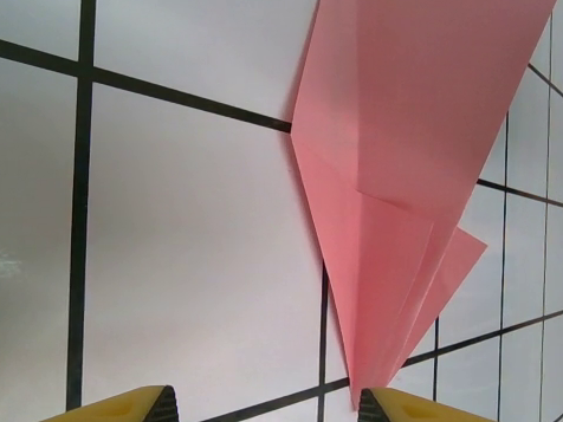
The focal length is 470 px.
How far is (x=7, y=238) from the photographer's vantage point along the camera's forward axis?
102 mm

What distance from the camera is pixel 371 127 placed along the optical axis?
0.20 m

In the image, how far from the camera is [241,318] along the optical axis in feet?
0.50

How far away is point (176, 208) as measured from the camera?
136 mm

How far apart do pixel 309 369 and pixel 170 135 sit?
4.01 inches

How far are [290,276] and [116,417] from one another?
0.331ft

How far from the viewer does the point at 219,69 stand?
0.487 ft

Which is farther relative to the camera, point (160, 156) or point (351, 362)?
point (351, 362)

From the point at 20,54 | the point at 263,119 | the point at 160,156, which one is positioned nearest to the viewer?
the point at 20,54

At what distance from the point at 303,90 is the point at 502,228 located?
0.22 meters

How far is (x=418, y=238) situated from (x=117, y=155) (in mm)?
127

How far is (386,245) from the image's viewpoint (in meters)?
0.20

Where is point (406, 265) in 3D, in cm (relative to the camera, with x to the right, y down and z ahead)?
(5.2, 2.3, 19.7)

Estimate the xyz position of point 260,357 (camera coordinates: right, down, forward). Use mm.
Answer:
(-7, 51, 158)

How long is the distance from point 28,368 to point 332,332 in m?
0.12

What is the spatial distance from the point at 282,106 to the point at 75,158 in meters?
0.08

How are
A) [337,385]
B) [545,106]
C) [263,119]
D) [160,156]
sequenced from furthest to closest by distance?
[545,106]
[337,385]
[263,119]
[160,156]

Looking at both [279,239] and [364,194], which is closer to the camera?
[279,239]

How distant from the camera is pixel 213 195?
14.5cm

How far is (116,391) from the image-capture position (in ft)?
0.39

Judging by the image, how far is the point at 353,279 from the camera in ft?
0.65

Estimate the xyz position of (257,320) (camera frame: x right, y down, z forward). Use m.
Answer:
(-0.008, 0.037, 0.157)
